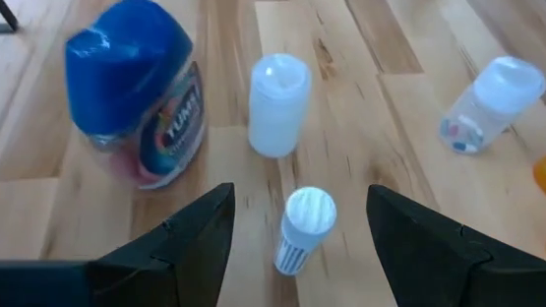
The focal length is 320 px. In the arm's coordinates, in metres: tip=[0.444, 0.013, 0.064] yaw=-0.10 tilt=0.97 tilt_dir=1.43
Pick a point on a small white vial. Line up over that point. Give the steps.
Small white vial: at (300, 229)
Going straight down, the gripper lands at: (306, 206)
Error right in the picture ~ -0.002 m
Error up in the picture ~ -0.008 m
Picture right, in the arm's axes = (cos(yaw), sin(yaw)) = (cos(-0.10), sin(-0.10)) = (0.995, -0.100)
Picture up, in the arm's axes = (-sin(yaw), cos(yaw)) = (0.100, 0.995)
Move = error right * picture right + error up * picture up = -0.002 * (0.995, -0.100) + (-0.008) * (0.100, 0.995) = (-0.003, -0.008) m
New position = tip + move = (0.444, 0.013) + (-0.003, -0.008) = (0.441, 0.005) m
Distance to move = sqrt((-0.003)**2 + (-0.008)**2) = 0.009 m
Lined up already (within 0.02 m)? 0.009 < 0.02, so yes
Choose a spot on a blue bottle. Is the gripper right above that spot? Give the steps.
Blue bottle: at (138, 90)
Going straight down, the gripper lands at: (306, 206)
Error right in the picture ~ -0.067 m
Error up in the picture ~ 0.045 m
Picture right, in the arm's axes = (cos(yaw), sin(yaw)) = (cos(-0.10), sin(-0.10)) = (0.995, -0.100)
Picture up, in the arm's axes = (-sin(yaw), cos(yaw)) = (0.100, 0.995)
Move = error right * picture right + error up * picture up = -0.067 * (0.995, -0.100) + 0.045 * (0.100, 0.995) = (-0.062, 0.051) m
New position = tip + move = (0.444, 0.013) + (-0.062, 0.051) = (0.382, 0.064) m
Distance to move = sqrt((-0.062)**2 + 0.051**2) = 0.080 m
Lined up (within 0.02 m)? 0.080 >= 0.02, so no
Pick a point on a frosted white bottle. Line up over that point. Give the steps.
Frosted white bottle: at (276, 104)
Going straight down, the gripper lands at: (306, 206)
Error right in the picture ~ -0.010 m
Error up in the picture ~ 0.065 m
Picture right, in the arm's axes = (cos(yaw), sin(yaw)) = (cos(-0.10), sin(-0.10)) = (0.995, -0.100)
Picture up, in the arm's axes = (-sin(yaw), cos(yaw)) = (0.100, 0.995)
Move = error right * picture right + error up * picture up = -0.010 * (0.995, -0.100) + 0.065 * (0.100, 0.995) = (-0.003, 0.066) m
New position = tip + move = (0.444, 0.013) + (-0.003, 0.066) = (0.441, 0.079) m
Distance to move = sqrt((-0.003)**2 + 0.066**2) = 0.066 m
Lined up already (within 0.02 m)? 0.066 >= 0.02, so no
